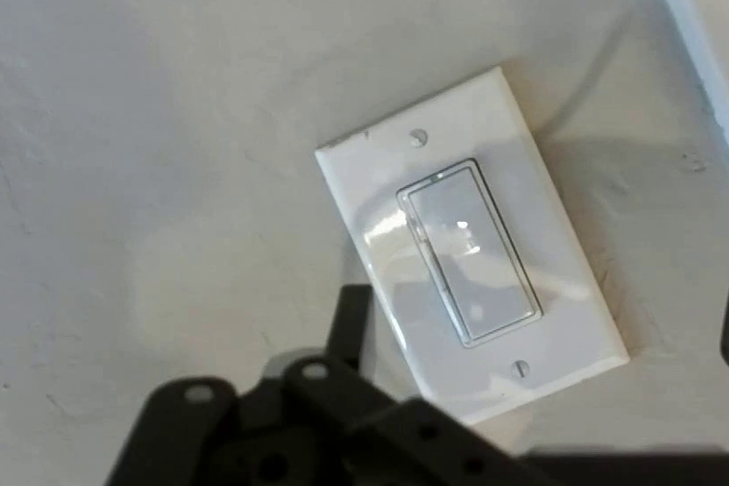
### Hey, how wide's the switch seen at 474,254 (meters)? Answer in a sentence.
Measured across, the switch seen at 474,254 comes to 0.033 meters.

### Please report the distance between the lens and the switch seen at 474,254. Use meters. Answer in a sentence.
In camera coordinates, the switch seen at 474,254 has a depth of 0.245 meters.

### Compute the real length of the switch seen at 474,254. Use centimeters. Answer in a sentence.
The length of the switch seen at 474,254 is about 6.5 centimeters.

